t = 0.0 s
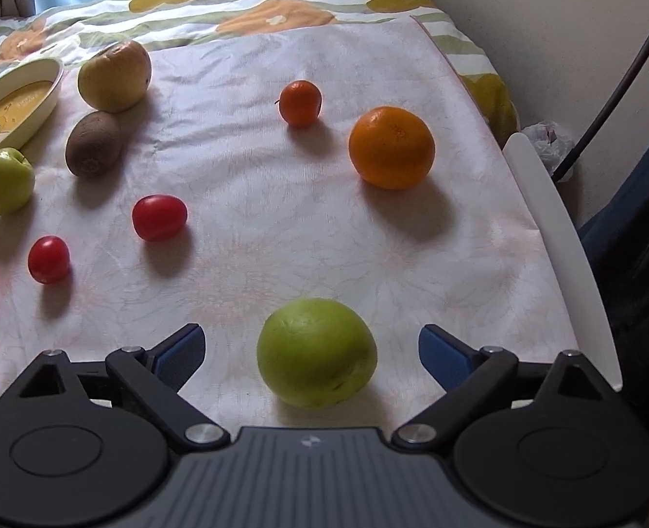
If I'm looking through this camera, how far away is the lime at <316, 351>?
Depth: 147 mm.
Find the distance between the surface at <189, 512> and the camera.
39 mm from the camera.
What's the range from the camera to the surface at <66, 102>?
Estimated at 296 mm.
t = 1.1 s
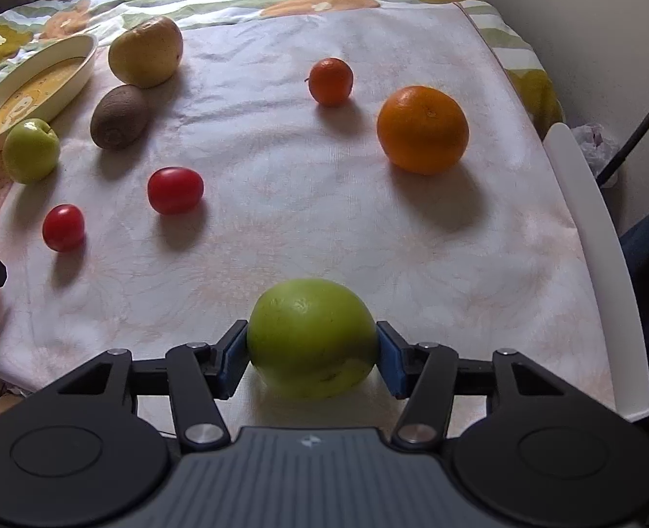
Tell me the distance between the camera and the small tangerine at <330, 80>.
About 241 mm.
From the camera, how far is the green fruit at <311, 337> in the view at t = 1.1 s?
It's roughly 116 mm from the lens.
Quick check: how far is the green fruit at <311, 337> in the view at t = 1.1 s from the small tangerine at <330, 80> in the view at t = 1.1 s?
Approximately 200 mm.
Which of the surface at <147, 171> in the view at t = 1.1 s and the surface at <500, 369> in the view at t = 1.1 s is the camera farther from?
I think the surface at <147, 171> in the view at t = 1.1 s.
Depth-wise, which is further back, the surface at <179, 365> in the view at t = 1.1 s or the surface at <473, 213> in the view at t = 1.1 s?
The surface at <473, 213> in the view at t = 1.1 s is the more distant one.
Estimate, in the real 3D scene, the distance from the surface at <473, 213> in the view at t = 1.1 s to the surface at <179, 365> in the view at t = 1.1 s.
188 mm
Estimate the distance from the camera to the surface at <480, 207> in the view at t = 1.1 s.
The surface at <480, 207> in the view at t = 1.1 s sits about 211 mm away.
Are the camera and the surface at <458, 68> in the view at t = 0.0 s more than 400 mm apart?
yes
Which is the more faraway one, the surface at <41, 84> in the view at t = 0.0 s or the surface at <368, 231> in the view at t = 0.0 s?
It's the surface at <41, 84> in the view at t = 0.0 s.
